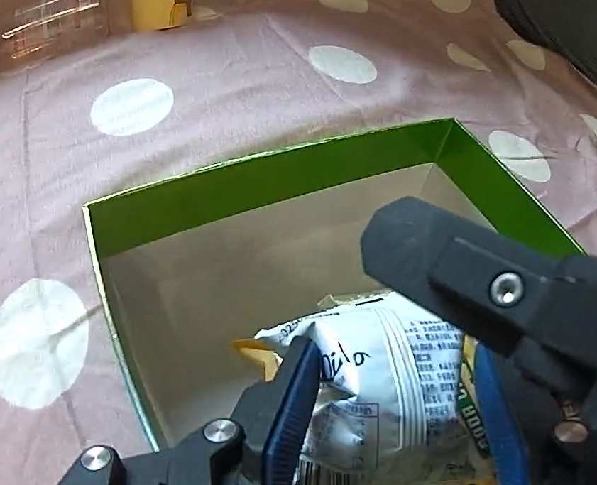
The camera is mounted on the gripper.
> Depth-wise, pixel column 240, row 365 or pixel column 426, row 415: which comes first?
Pixel column 426, row 415.
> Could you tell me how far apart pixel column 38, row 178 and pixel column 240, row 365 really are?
7.4 inches.
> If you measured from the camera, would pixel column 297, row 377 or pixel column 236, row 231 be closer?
Pixel column 297, row 377.
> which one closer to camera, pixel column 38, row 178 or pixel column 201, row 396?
Pixel column 201, row 396.
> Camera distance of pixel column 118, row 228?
6.9 inches.
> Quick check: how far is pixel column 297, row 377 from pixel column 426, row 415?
1.5 inches.
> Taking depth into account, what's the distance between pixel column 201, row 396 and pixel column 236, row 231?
3.2 inches.
